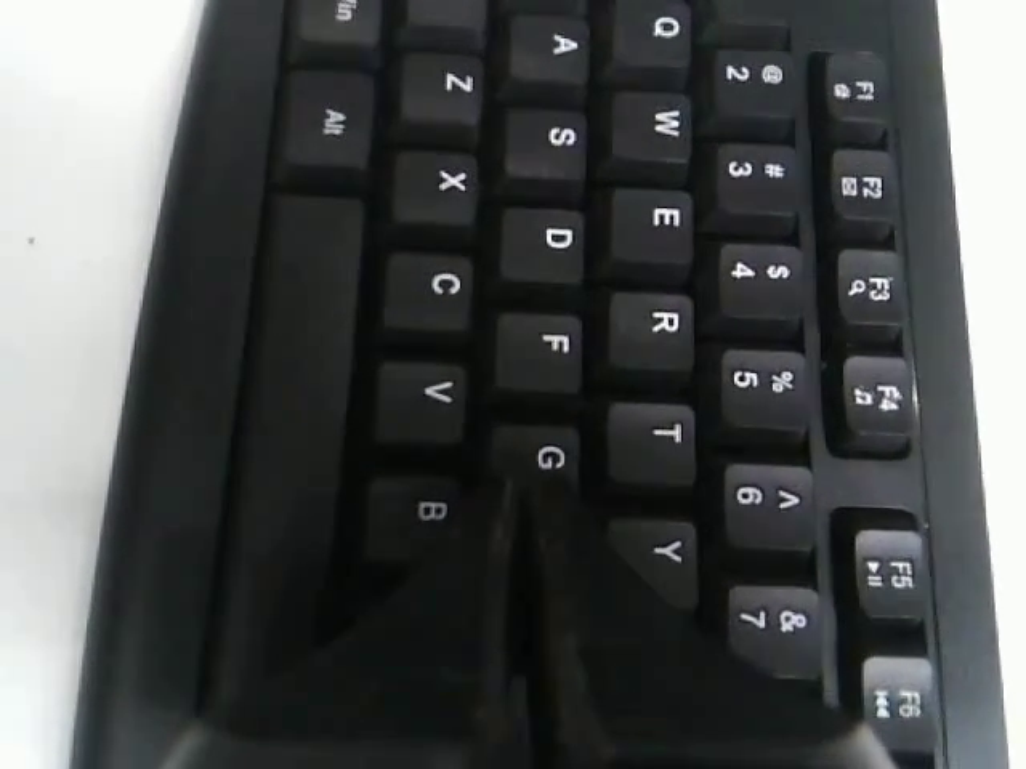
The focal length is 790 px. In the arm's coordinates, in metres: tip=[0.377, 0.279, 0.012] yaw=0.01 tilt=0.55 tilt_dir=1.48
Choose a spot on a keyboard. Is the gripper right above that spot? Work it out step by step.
Keyboard: at (618, 249)
Going straight down, the gripper lands at: (521, 572)
Gap right in the picture ≈ 0.016 m
Gap up in the picture ≈ 0.053 m
Picture right, in the arm's axes = (cos(yaw), sin(yaw)) = (cos(0.01), sin(0.01)) = (1.000, 0.010)
Picture up, in the arm's axes = (-sin(yaw), cos(yaw)) = (-0.010, 1.000)
Move = gap right × picture right + gap up × picture up = 0.016 × (1.000, 0.010) + 0.053 × (-0.010, 1.000) = (0.015, 0.053) m
Target = tip + move = (0.377, 0.279) + (0.015, 0.053) = (0.392, 0.332) m
Length of the move = √(0.015² + 0.053²) = 0.055 m
Lined up (within 0.02 m)? 0.055 ≥ 0.02, so no
